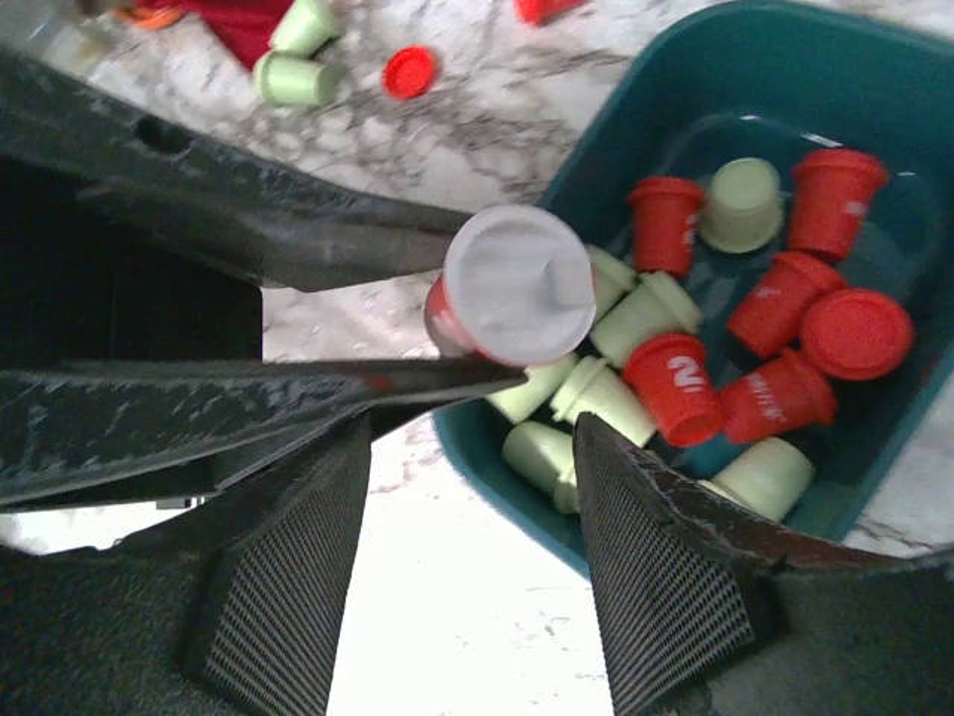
How far ahead along the tool axis is the red cloth at [243, 23] from the TCP? A rough figure will do. Reply in plain English.

Moving straight along its axis, the tool tip reaches the level of the red cloth at [243, 23] after 38 centimeters.

how much do we shift the wrist sideways to center the fingers on the red cloth at [243, 23]
A rough figure will do. Reply in plain English.

Centering the tool tip on the red cloth at [243, 23] calls for a sideways translation of 17 centimeters left.

